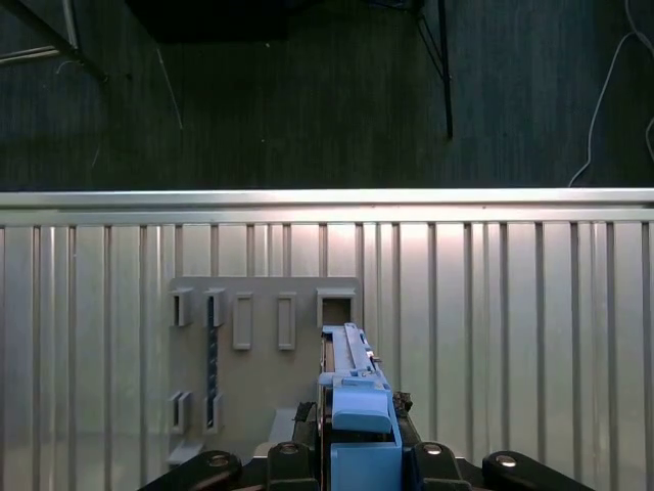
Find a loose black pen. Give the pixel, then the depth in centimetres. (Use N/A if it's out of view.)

N/A

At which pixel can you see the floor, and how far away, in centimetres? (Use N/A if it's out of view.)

308,92, 127 cm

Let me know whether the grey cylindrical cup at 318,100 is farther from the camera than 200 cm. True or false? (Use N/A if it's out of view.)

N/A

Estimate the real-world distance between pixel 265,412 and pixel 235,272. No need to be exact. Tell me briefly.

I'd say 15 cm.

